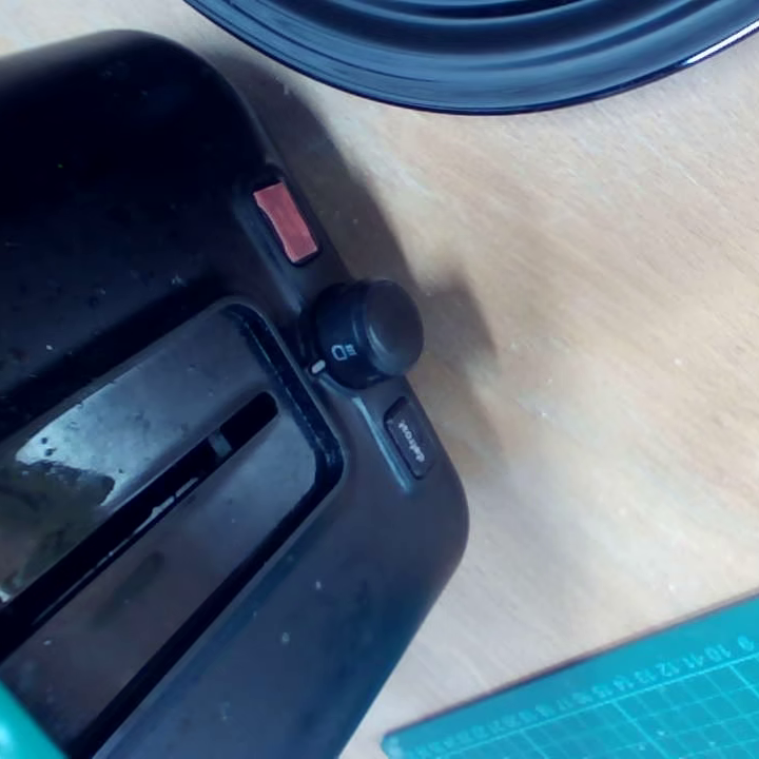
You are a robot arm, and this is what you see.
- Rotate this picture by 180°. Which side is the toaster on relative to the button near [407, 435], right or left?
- right
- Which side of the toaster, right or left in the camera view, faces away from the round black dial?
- left
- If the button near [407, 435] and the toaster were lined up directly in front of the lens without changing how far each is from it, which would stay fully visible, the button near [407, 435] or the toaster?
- the toaster
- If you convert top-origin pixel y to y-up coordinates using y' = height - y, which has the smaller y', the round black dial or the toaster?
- the round black dial
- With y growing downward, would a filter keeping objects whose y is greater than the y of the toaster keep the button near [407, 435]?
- yes
